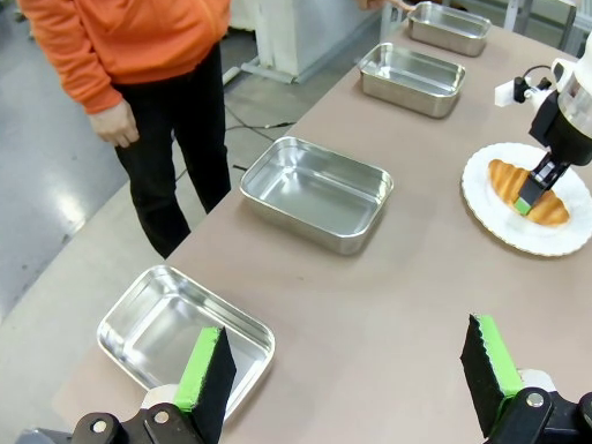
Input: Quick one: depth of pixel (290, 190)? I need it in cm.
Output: 60.7 cm
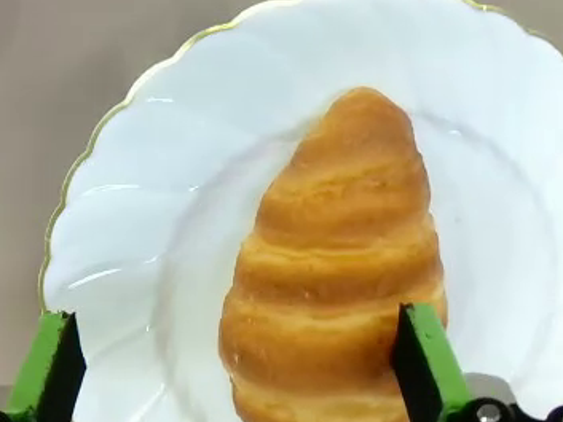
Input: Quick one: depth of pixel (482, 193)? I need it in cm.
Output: 18.5 cm
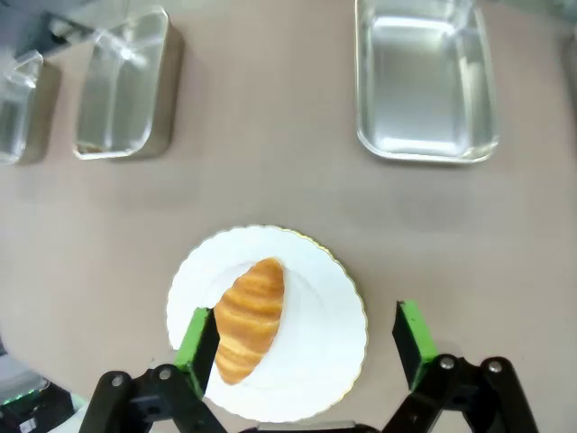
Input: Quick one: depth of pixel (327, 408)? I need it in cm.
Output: 30.7 cm
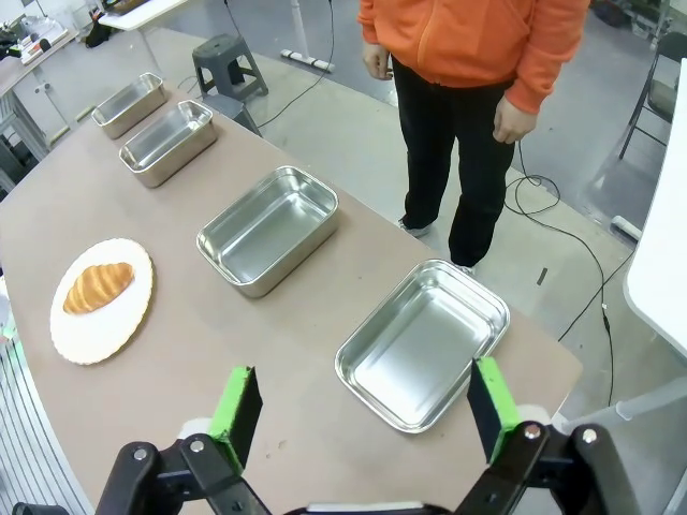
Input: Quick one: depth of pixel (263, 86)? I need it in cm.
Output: 226.4 cm
